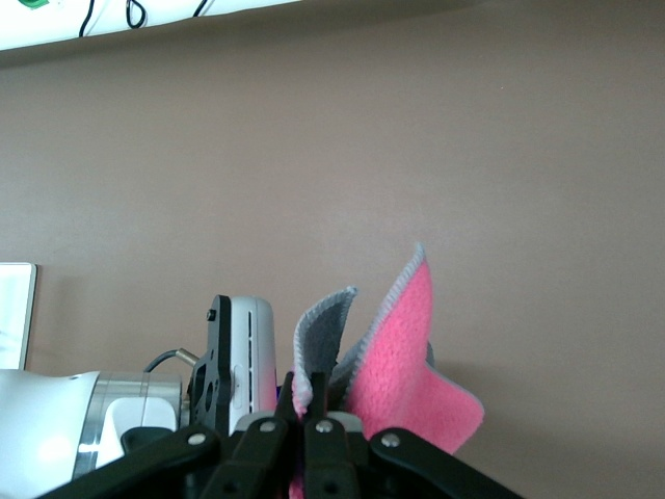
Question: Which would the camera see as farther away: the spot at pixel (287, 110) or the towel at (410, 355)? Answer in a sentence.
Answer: I think the spot at pixel (287, 110).

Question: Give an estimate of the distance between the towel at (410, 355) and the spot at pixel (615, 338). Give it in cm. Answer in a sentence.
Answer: My estimate is 37.2 cm.

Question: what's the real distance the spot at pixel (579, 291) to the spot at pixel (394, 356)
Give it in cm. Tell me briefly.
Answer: 36.6 cm or so.

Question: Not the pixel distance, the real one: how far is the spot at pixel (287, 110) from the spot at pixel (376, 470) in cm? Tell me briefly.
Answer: approx 54.4 cm

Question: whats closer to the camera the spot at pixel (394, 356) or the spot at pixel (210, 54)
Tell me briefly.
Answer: the spot at pixel (394, 356)

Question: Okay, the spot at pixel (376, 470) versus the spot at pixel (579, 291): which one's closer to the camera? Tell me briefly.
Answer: Closer: the spot at pixel (376, 470)

